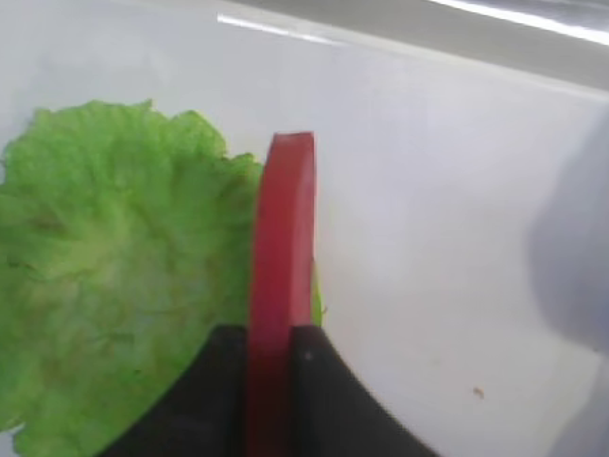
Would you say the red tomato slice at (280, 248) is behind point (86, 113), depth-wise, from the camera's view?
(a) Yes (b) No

b

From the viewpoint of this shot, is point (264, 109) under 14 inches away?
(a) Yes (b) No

a

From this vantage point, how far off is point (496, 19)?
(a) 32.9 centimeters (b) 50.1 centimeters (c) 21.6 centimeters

c

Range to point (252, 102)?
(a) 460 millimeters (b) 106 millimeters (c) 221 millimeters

c

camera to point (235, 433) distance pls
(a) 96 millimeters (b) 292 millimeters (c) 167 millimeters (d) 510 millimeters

a

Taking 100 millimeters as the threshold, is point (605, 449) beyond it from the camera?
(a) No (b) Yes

b

